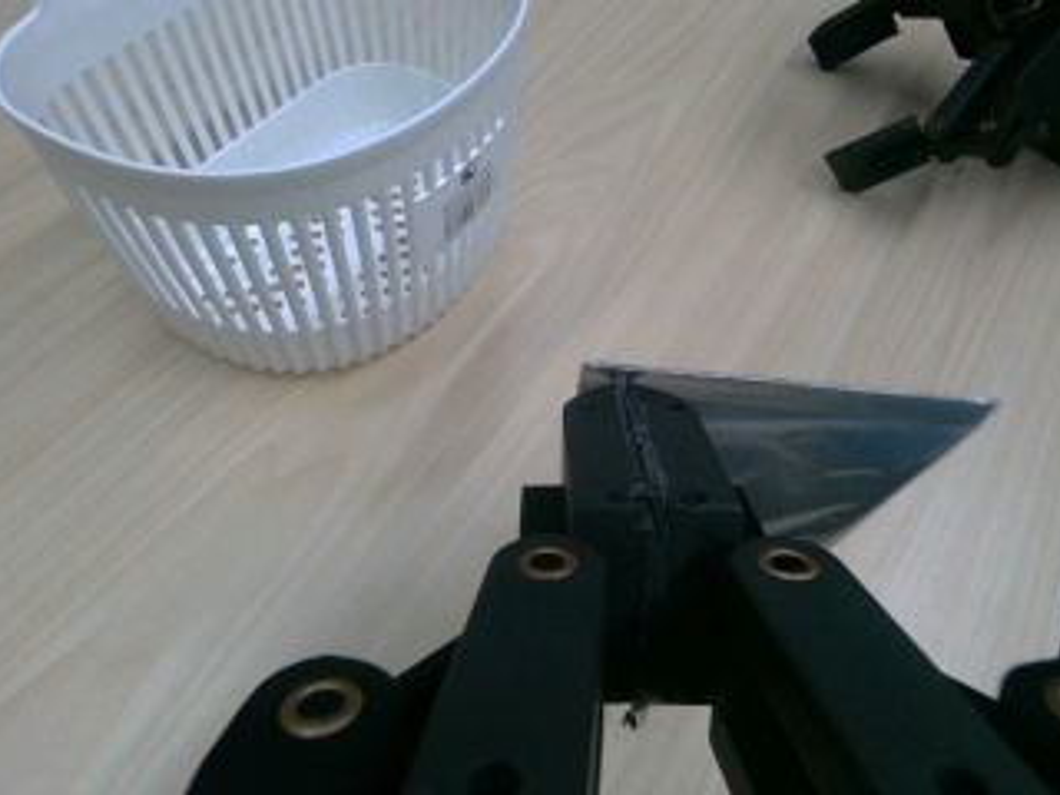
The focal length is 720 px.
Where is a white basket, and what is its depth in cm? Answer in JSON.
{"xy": [273, 137], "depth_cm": 29.1}
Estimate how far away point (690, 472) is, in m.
0.087
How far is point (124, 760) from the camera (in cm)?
19.5
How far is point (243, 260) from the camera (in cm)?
20.0
